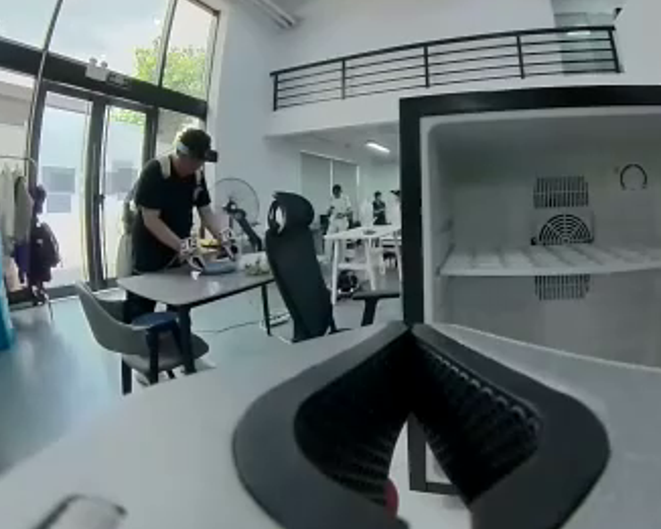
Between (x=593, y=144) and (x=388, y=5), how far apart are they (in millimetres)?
5345

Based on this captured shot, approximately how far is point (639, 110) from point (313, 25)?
6016 mm

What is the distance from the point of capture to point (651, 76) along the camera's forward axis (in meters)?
1.817

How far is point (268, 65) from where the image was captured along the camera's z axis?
16.142 ft

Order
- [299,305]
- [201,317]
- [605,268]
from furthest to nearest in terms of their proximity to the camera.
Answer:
[201,317]
[299,305]
[605,268]

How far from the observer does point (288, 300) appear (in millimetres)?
1189

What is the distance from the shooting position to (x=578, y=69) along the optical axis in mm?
2751

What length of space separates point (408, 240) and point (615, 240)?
35.2 centimetres

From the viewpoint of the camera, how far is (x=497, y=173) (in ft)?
1.308

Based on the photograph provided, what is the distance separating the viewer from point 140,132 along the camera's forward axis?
12.383ft

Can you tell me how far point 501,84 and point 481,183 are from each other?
4.401 metres

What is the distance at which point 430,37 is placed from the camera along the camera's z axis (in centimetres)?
362.7

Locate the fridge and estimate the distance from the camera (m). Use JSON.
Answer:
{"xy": [619, 211], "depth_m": 0.327}

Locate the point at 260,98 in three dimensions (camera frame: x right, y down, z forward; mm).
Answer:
(-1372, -2849, 4991)

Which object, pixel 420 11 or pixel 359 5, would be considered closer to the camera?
pixel 420 11

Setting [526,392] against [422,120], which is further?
[422,120]

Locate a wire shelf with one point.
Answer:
[570, 256]

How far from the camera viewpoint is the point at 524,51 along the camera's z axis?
3.045 meters

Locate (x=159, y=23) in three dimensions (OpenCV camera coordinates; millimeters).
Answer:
(-2654, -3104, 3356)
